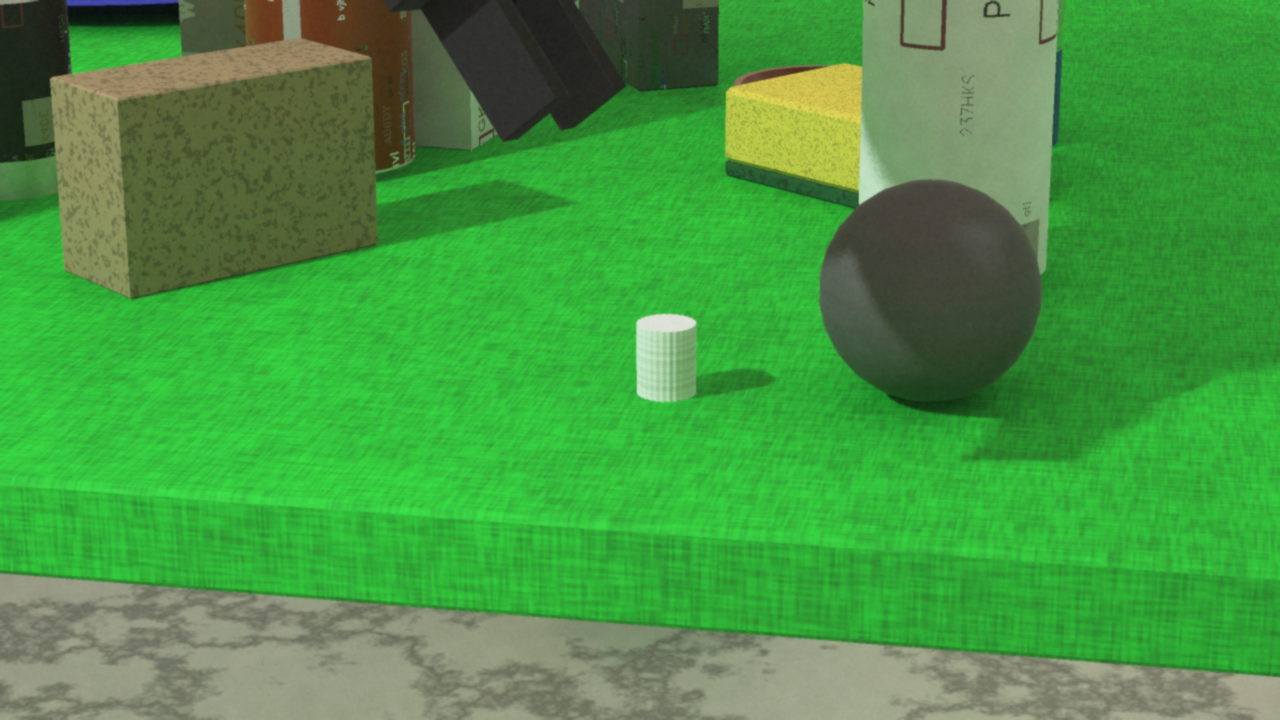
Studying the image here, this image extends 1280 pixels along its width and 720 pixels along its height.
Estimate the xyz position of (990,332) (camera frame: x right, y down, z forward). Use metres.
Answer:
(0.102, -0.008, 0.764)

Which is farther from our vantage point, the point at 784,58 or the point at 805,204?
the point at 784,58

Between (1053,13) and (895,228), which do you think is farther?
(1053,13)

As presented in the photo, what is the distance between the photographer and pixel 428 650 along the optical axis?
8.516 ft

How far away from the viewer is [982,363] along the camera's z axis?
77.0cm

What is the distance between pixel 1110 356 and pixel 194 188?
0.315 meters

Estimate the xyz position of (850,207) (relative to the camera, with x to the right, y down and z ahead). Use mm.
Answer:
(81, -59, 1010)

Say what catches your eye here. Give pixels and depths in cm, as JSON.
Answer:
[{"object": "ball", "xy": [930, 290], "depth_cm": 75.8}]

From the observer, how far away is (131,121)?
2.892 feet

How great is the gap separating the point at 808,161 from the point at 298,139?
0.681 ft

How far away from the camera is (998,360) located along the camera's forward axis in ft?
2.535

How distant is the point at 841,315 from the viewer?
2.541 feet

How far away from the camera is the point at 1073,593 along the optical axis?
0.684 meters

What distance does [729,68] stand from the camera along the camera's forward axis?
49.29 inches

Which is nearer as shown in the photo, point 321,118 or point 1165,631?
point 1165,631

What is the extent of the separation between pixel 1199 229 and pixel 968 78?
6.31 inches

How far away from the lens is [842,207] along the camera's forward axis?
1011mm

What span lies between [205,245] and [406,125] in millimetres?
163
